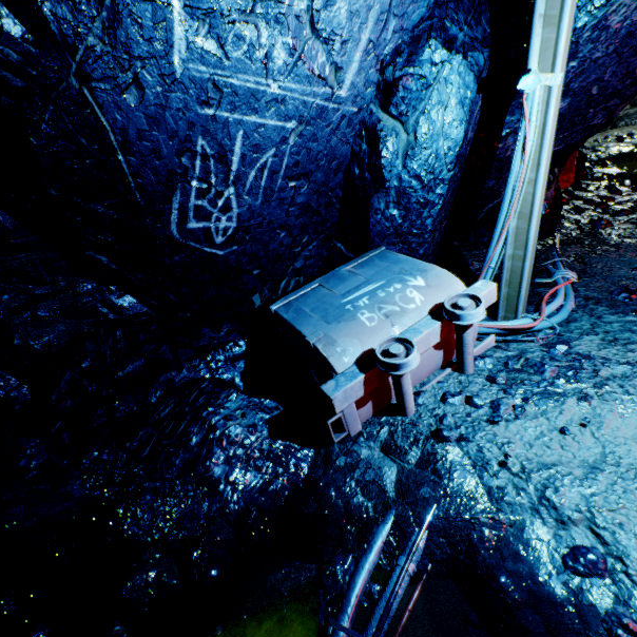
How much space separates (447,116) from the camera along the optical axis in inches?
106

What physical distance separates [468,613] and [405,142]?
308 centimetres

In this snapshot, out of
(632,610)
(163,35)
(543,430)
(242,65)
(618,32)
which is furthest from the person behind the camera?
(618,32)

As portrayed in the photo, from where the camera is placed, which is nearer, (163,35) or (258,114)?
(163,35)

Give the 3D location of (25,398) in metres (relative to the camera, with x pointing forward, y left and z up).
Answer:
(2.91, 2.52, -0.68)

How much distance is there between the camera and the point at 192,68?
74.4 inches

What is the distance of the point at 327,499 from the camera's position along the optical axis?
212cm

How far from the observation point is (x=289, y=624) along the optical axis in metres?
1.66

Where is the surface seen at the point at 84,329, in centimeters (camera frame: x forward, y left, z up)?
(317, 220, -10)

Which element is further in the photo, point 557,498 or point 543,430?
point 543,430

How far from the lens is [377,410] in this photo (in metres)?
2.57

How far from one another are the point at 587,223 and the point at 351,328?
197 inches

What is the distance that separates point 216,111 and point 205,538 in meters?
2.60

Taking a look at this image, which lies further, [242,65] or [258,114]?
[258,114]

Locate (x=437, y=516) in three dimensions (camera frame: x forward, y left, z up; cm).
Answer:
(188, -65, -108)

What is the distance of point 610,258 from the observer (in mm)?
3995

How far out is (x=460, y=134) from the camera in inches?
109

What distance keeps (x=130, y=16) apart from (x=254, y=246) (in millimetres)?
1799

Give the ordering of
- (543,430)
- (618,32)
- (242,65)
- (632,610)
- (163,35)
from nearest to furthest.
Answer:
(632,610) < (163,35) < (242,65) < (543,430) < (618,32)

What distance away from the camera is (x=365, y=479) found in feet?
7.16

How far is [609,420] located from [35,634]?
137 inches

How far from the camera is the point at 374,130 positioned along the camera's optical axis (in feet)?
9.05

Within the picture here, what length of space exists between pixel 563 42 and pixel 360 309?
2156 millimetres
